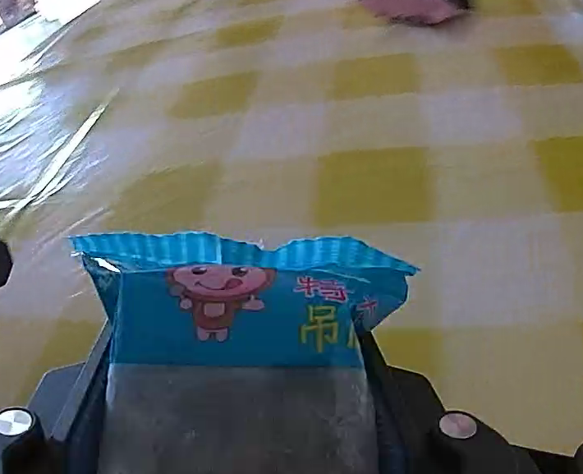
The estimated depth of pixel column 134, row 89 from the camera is 39.2 cm.
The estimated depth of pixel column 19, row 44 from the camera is 373.1 cm.
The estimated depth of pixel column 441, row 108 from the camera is 27.8 cm.
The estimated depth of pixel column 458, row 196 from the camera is 22.6 cm.
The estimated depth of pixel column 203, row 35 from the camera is 44.5 cm.
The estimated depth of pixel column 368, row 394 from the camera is 8.8 cm.
